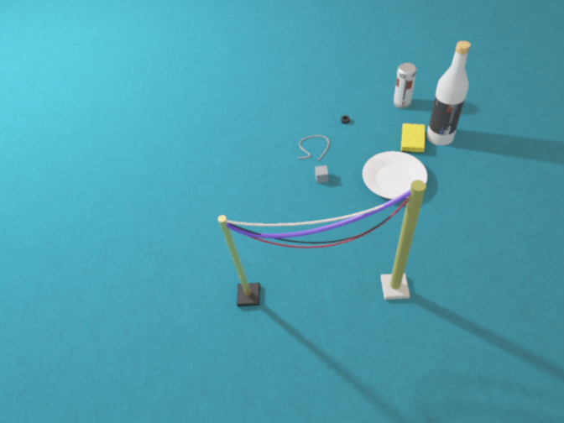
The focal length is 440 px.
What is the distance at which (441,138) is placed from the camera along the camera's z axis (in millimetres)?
1263

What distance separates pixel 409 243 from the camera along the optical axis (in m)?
0.859

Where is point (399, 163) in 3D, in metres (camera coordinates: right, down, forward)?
(0.333, -0.136, 1.247)

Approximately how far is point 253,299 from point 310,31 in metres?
1.130

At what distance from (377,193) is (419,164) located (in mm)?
159

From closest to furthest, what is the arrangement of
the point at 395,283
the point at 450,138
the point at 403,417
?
the point at 403,417 → the point at 395,283 → the point at 450,138

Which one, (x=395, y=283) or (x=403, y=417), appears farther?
(x=395, y=283)

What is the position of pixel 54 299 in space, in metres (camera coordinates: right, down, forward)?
(-0.564, 0.218, 1.101)

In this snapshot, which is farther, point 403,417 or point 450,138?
point 450,138

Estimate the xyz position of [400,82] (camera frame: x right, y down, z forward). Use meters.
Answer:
(0.354, -0.383, 1.317)

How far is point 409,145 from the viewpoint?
1259mm

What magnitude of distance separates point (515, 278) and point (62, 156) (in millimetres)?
1339

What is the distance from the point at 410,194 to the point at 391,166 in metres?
0.519

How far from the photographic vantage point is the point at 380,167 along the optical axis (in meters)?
1.247

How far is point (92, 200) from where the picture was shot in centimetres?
128.8

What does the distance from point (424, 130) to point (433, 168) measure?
0.128 m

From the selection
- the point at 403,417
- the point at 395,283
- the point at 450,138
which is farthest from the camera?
the point at 450,138

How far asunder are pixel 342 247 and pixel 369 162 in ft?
0.915

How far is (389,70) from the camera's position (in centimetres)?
150.9

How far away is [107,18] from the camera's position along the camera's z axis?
191.3 centimetres

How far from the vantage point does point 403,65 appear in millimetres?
1307

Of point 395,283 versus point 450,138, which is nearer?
point 395,283

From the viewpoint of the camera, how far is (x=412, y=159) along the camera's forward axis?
1.235m
